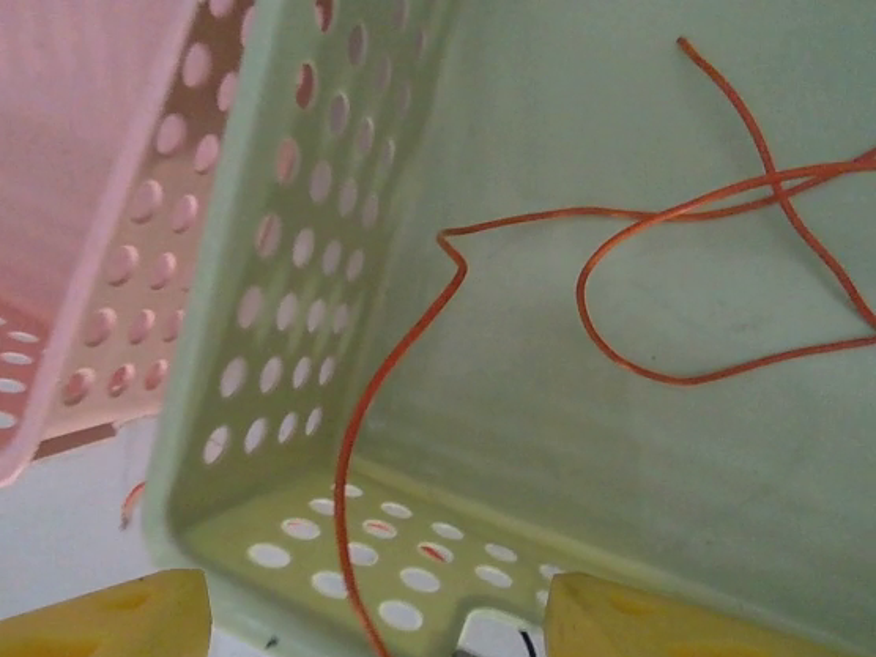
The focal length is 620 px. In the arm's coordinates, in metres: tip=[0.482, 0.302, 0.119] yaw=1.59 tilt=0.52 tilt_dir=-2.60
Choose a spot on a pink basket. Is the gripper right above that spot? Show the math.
Pink basket: pixel (11, 207)
Going straight down, the gripper lands at: (463, 486)
Gap right in the picture ≈ -0.164 m
Gap up in the picture ≈ 0.093 m
Picture right, in the arm's axes = (cos(yaw), sin(yaw)) = (cos(1.59), sin(1.59)) = (-0.019, 1.000)
Picture up, in the arm's axes = (-sin(yaw), cos(yaw)) = (-1.000, -0.019)
Move = gap right × picture right + gap up × picture up = -0.164 × (-0.019, 1.000) + 0.093 × (-1.000, -0.019) = (-0.090, -0.166) m
New position = tip + move = (0.482, 0.302) + (-0.090, -0.166) = (0.392, 0.136) m
Length of the move = √((-0.090)² + (-0.166)²) = 0.189 m
Lined up (within 0.02 m)? 0.189 ≥ 0.02, so no
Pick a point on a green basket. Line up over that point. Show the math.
Green basket: pixel (577, 315)
Going straight down, the gripper lands at: (463, 486)
Gap right in the picture ≈ 0.031 m
Gap up in the picture ≈ 0.049 m
Picture right, in the arm's axes = (cos(yaw), sin(yaw)) = (cos(1.59), sin(1.59)) = (-0.019, 1.000)
Picture up, in the arm's axes = (-sin(yaw), cos(yaw)) = (-1.000, -0.019)
Move = gap right × picture right + gap up × picture up = 0.031 × (-0.019, 1.000) + 0.049 × (-1.000, -0.019) = (-0.050, 0.030) m
New position = tip + move = (0.482, 0.302) + (-0.050, 0.030) = (0.432, 0.332) m
Length of the move = √((-0.050)² + 0.030²) = 0.058 m
Lined up before moving (within 0.02 m)? 0.058 ≥ 0.02, so no
